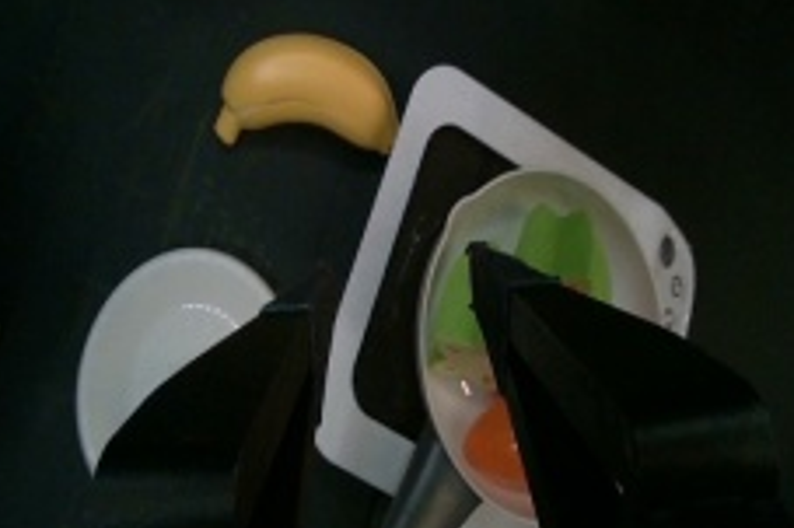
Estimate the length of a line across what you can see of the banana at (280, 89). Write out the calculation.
True span ≈ 8.1 cm
Endpoints: (221, 86), (388, 97)
Apparent span = √((388 − 221)² + (97 − 86)²) = 167 px
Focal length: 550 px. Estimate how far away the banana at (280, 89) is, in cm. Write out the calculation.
Depth = focal length × true span / apparent span = 550 × 8.1 / 167 = 26.7 cm
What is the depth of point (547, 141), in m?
0.276
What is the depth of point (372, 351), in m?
0.253
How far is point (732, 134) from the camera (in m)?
0.328
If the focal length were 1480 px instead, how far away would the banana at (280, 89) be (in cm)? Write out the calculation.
Depth = focal length × true span / apparent span = 1480 × 8.1 / 167 = 71.8 cm
